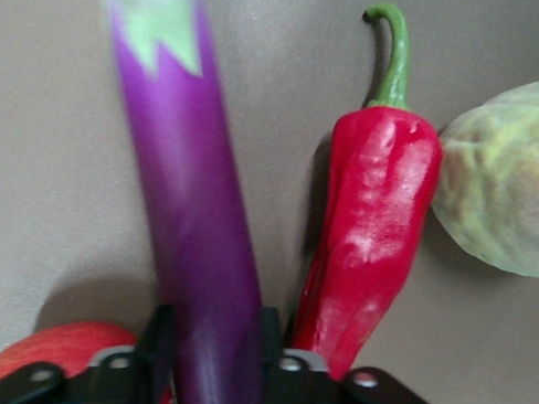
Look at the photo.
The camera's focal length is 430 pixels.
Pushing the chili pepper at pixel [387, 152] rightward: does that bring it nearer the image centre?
No
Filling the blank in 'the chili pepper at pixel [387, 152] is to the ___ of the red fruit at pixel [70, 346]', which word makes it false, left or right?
Left
